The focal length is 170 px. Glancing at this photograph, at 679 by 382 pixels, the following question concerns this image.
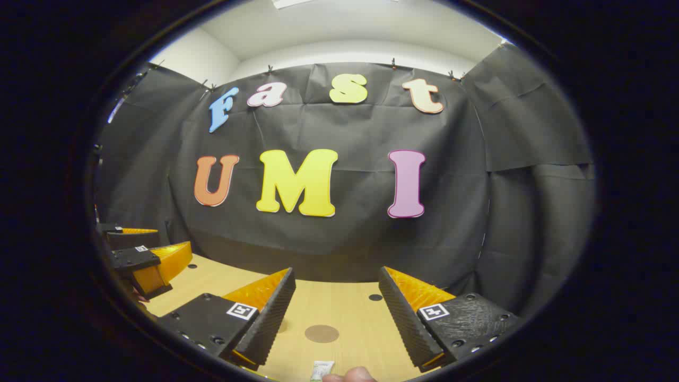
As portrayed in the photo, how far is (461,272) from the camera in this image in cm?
59.4

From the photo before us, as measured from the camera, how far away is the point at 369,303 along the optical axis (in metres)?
0.499

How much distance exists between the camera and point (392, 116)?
703mm

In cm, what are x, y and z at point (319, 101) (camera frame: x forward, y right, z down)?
(72.8, -10.4, -53.5)

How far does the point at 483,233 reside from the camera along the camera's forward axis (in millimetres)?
576

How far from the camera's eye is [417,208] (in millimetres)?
643

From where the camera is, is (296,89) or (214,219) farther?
(296,89)

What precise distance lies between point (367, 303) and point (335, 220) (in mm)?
390

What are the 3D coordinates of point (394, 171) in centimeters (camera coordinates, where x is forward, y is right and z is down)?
(66.0, 22.0, -11.1)

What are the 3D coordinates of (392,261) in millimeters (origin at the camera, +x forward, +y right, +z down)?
(658, 221, 320)

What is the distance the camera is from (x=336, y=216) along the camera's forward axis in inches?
26.44

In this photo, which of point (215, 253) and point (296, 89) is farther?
point (296, 89)

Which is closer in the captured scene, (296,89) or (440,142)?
(440,142)

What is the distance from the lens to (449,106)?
657mm

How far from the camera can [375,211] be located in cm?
66.0

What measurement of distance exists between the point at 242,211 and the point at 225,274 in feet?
1.111

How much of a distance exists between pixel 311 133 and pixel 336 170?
0.225 m

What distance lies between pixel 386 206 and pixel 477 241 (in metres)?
0.507

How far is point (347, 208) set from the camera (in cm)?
67.2

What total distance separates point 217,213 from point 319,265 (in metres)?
0.549

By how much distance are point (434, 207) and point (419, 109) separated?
0.543 m
